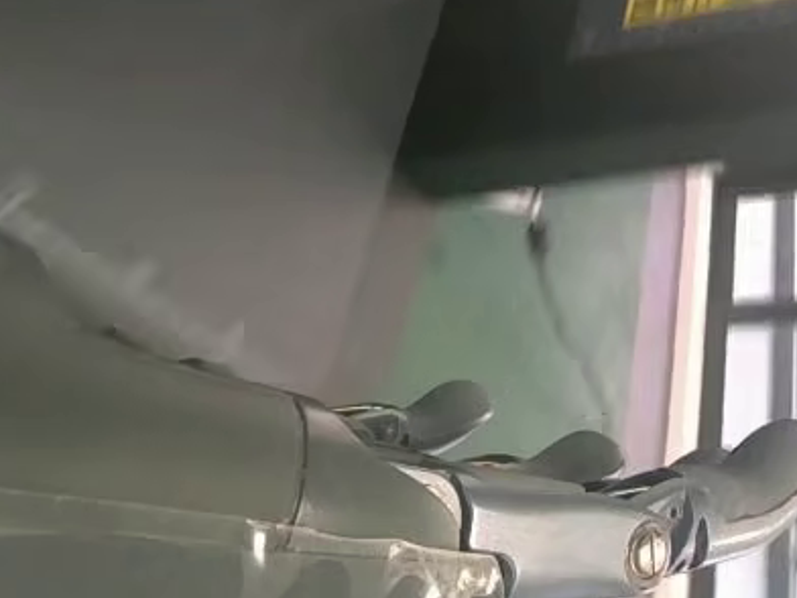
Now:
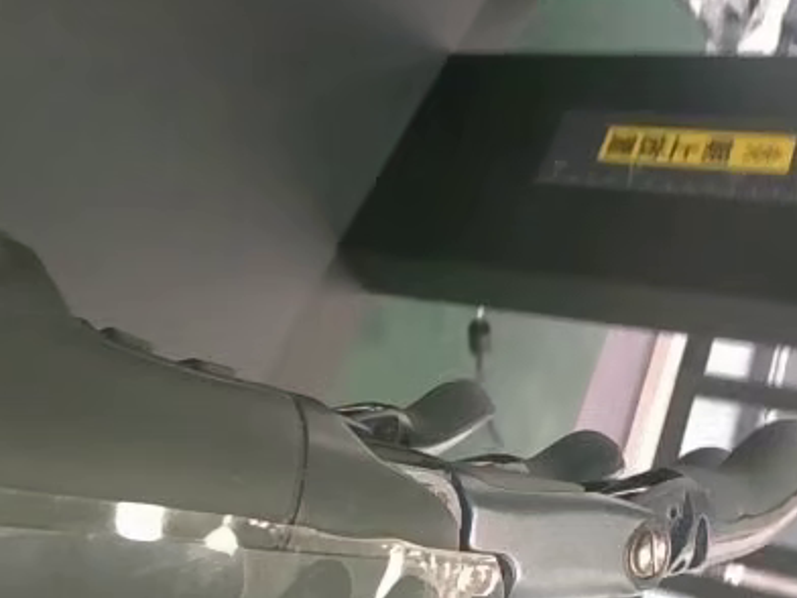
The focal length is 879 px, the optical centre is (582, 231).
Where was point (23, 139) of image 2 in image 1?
[96, 67]
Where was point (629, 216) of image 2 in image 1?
[666, 65]
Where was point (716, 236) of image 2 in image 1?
[755, 62]
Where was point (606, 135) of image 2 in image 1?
out of view
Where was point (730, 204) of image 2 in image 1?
[760, 32]
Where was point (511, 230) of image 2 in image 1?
[555, 106]
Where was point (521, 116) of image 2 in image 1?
[538, 6]
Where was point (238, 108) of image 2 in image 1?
[277, 31]
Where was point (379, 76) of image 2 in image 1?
out of view
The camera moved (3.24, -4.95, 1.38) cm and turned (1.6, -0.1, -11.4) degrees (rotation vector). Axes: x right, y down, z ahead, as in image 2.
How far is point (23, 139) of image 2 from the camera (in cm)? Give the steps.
Match in image 1: (96, 67)
Lens distortion: small
Without the rotation = (96, 67) rotated by (-1.6, 0.1, 11.4) degrees = (140, 0)
Shift in y = 0 − 139 = -139 px
Pixels from centre = 0 − 231 = -231 px
Depth = (focal length × move down − pixels from centre × move ahead) ÷ shift = (879 × (-4.95) − (-231) × 1.38) ÷ (-139) = (-4351.05 − (-318.78)) ÷ (-139) = -4032.27 ÷ (-139) = 29.0 cm
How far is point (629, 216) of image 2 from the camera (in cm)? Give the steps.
Match in image 1: (666, 65)
Lens distortion: small
Without the rotation = (666, 65) rotated by (-1.6, 0.1, 11.4) degrees = (696, 110)
Shift in y = 110 − 216 = -106 px
Pixels from centre = 110 − 231 = -121 px
Depth = (focal length × move down − pixels from centre × move ahead) ÷ shift = (879 × (-4.95) − (-121) × 1.38) ÷ (-106) = (-4351.05 − (-166.98)) ÷ (-106) = -4184.07 ÷ (-106) = 39.5 cm
